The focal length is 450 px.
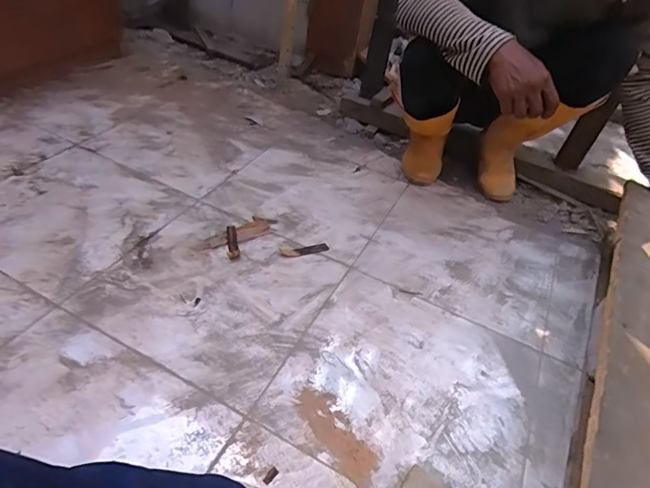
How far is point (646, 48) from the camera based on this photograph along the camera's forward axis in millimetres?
952

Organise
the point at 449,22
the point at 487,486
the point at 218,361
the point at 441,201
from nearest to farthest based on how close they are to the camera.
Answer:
the point at 487,486 → the point at 218,361 → the point at 449,22 → the point at 441,201

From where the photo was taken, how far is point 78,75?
1.428 metres

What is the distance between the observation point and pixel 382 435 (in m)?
0.689

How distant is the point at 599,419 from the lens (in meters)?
0.589

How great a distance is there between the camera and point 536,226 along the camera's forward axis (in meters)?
1.169

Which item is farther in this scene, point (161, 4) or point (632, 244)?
point (161, 4)

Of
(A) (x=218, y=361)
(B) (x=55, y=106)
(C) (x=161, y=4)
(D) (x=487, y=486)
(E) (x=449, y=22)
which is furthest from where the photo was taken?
(C) (x=161, y=4)

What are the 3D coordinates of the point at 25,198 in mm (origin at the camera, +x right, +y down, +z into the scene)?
(-675, -101, 985)

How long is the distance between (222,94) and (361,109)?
1.546ft

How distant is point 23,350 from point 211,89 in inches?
41.84

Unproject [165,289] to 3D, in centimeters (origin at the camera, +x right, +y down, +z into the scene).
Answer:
(-30.5, 8.7, 84.5)

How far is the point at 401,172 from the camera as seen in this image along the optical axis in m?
1.254

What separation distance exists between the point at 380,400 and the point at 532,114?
0.557 m

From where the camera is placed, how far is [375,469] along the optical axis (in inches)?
25.57

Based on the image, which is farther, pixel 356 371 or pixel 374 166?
pixel 374 166

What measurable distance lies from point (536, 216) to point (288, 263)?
2.279 ft

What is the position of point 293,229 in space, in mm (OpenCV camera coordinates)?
(-72, -31, 1016)

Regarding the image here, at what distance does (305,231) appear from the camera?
3.344 feet

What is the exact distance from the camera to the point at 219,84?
154.2 centimetres

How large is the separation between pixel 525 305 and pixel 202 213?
2.400 feet

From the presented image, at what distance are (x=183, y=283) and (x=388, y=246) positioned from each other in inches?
18.02
